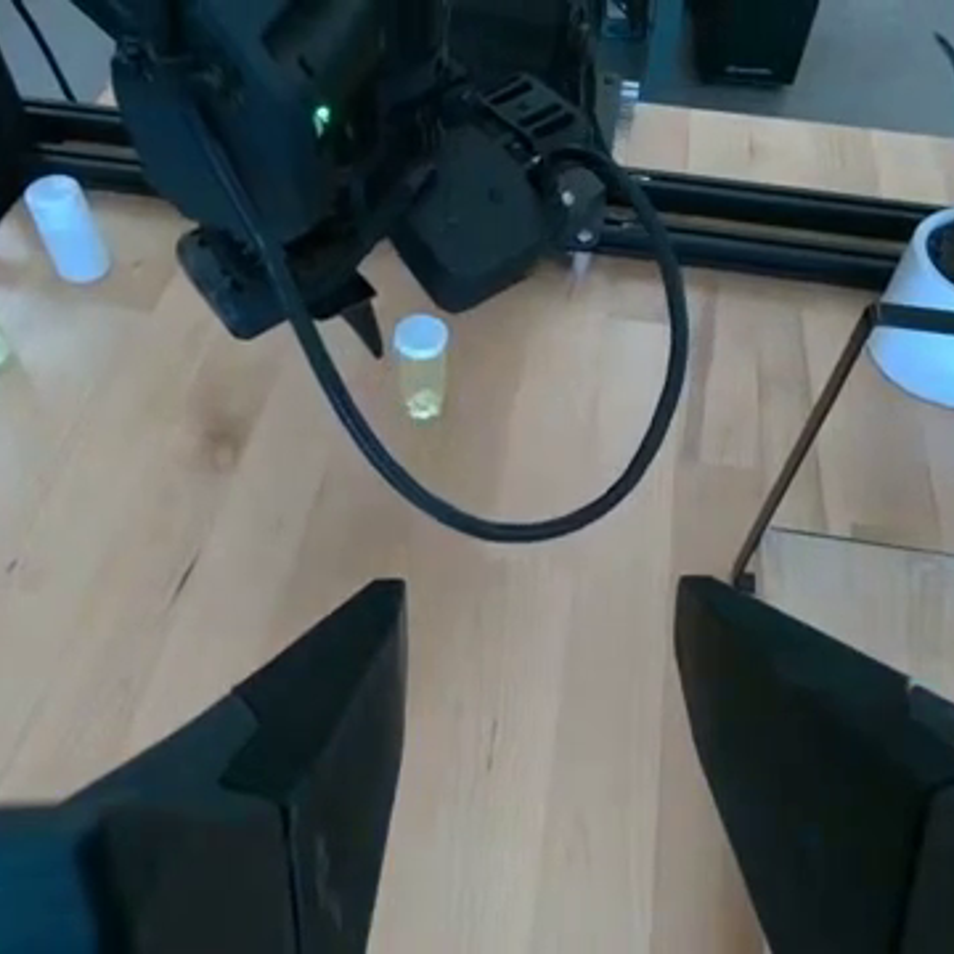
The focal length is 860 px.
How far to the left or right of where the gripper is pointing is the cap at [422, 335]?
Lining my fingers up with the cap at [422, 335] takes a sideways move of 39 millimetres to the left.
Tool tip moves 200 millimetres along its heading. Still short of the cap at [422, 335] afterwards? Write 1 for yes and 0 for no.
1
